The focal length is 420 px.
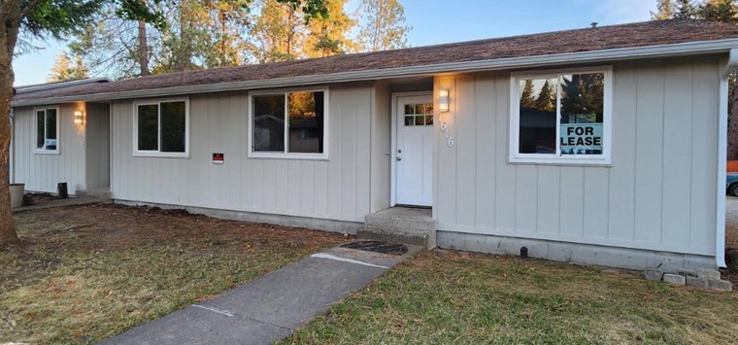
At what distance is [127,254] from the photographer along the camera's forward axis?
520cm

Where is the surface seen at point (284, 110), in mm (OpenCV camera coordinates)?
(-1328, -1002, 6728)

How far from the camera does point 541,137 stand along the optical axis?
15.9 feet

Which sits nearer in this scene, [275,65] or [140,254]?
[140,254]

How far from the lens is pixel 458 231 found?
541 centimetres

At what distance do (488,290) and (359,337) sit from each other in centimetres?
148

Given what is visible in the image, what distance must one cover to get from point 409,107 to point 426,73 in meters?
1.22

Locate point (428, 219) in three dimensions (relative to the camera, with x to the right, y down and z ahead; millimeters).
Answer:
(811, 609, 5536)

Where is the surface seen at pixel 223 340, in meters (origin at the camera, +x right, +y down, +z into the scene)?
(-0.96, 1.12, 2.95)

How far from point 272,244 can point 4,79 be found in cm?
342

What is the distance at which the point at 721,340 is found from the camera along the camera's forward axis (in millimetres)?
2800

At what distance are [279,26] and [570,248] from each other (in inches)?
669

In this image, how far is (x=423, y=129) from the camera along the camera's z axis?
20.4 feet

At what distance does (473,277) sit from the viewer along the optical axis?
4232mm

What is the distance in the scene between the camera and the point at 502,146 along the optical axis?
502cm

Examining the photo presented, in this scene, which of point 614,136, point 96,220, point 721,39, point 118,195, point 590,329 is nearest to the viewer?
point 590,329

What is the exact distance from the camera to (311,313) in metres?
3.40

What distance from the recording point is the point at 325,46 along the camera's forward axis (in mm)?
18959

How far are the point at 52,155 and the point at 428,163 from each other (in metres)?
9.20

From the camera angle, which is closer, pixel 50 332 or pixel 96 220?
pixel 50 332

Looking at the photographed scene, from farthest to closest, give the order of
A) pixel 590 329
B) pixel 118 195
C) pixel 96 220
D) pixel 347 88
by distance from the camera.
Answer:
pixel 118 195
pixel 96 220
pixel 347 88
pixel 590 329

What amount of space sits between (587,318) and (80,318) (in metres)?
3.86

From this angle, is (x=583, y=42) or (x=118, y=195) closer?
(x=583, y=42)
